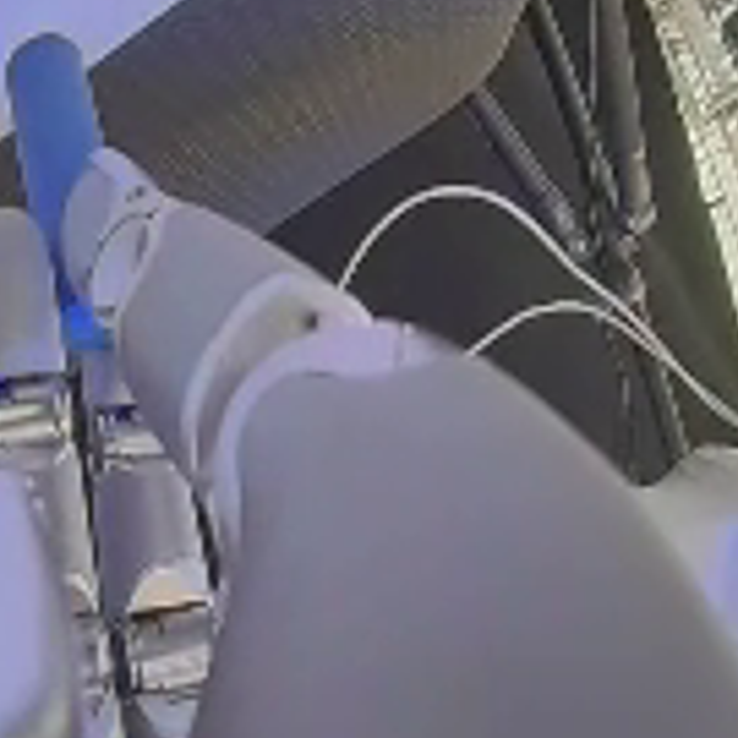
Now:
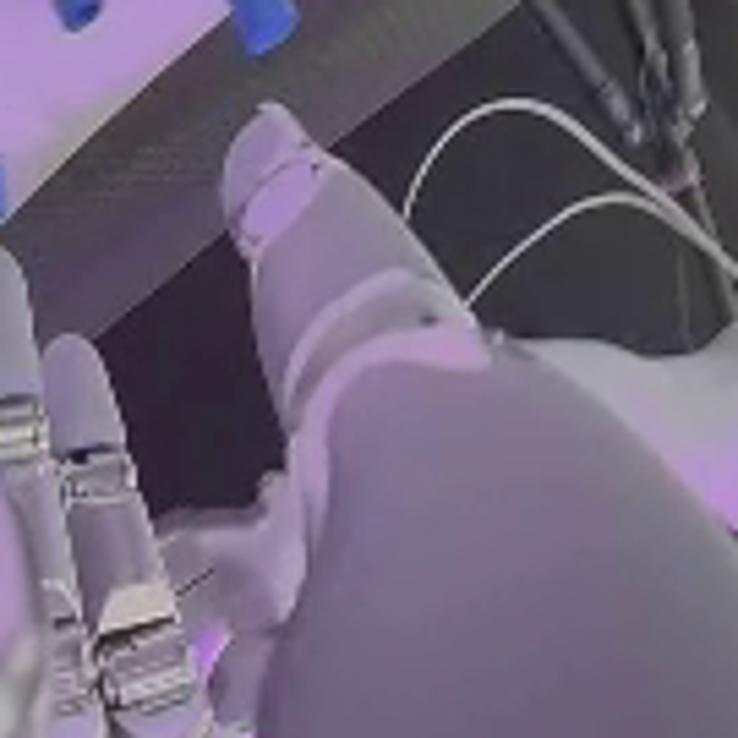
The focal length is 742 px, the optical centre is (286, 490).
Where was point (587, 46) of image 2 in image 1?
[531, 153]
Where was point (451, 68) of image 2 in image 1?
[382, 167]
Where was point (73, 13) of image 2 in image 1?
out of view
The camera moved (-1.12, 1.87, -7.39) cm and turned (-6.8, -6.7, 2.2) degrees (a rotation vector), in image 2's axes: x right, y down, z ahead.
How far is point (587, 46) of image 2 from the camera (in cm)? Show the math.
Match in image 1: (531, 153)
Lens distortion: too large to triangulate
Estimated depth: about 63.3 cm
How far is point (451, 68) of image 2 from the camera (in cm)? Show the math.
Match in image 1: (382, 167)
Lens distortion: too large to triangulate
Estimated depth: about 68.6 cm
